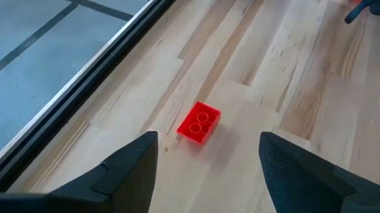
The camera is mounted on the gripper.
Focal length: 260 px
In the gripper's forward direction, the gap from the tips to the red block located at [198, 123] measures 17.0 cm.
